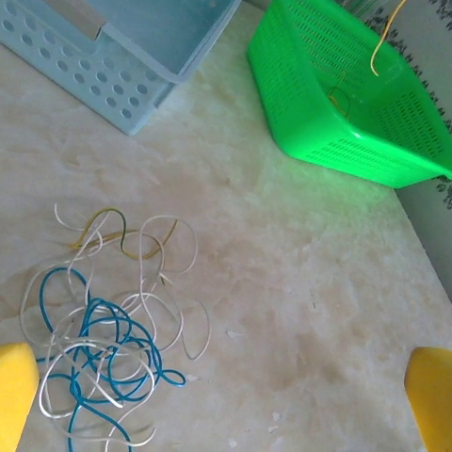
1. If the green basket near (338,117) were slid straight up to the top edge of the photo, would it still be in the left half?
no
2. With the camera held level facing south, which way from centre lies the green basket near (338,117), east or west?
west
